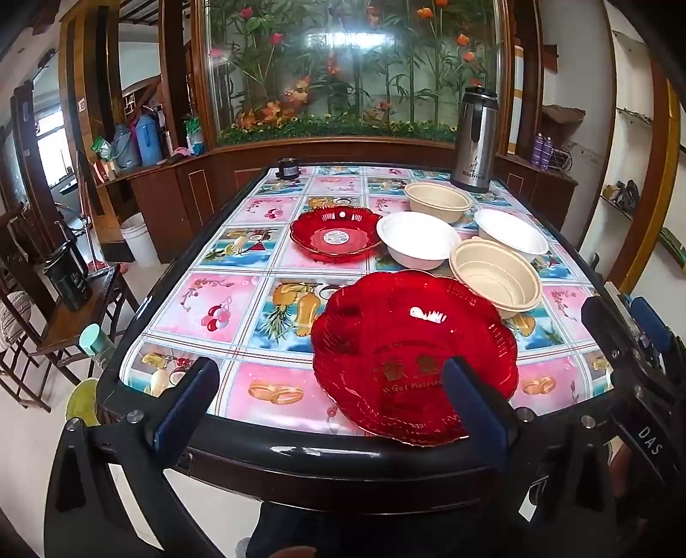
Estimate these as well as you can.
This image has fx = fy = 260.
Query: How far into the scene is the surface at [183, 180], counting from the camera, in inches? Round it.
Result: 54 in.
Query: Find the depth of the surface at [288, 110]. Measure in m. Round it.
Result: 1.27 m.
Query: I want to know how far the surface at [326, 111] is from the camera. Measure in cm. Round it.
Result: 130 cm.
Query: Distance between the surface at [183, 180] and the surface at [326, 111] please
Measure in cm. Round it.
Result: 95 cm.
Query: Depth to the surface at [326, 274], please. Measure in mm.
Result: 383 mm.
